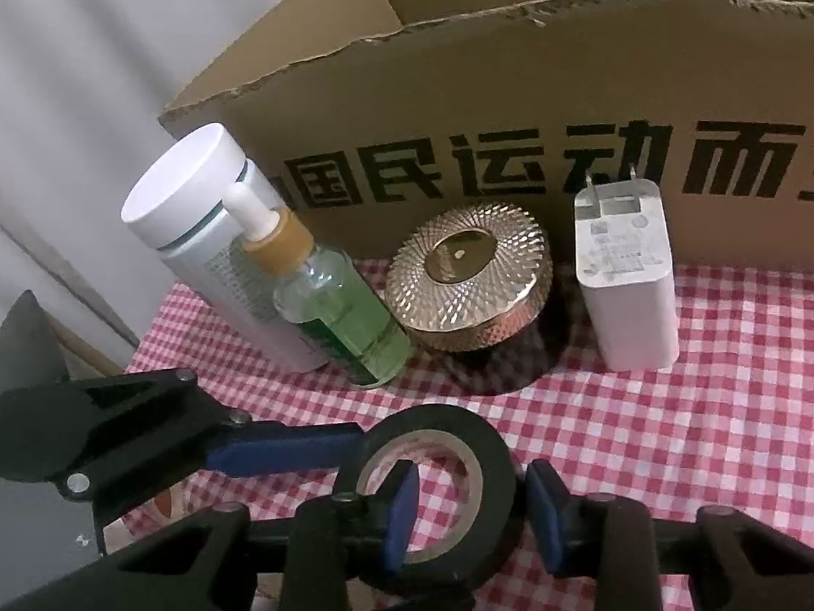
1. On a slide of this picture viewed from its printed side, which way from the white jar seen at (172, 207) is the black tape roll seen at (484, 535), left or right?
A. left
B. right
B. right
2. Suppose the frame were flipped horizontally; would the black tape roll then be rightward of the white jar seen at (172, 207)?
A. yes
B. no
B. no
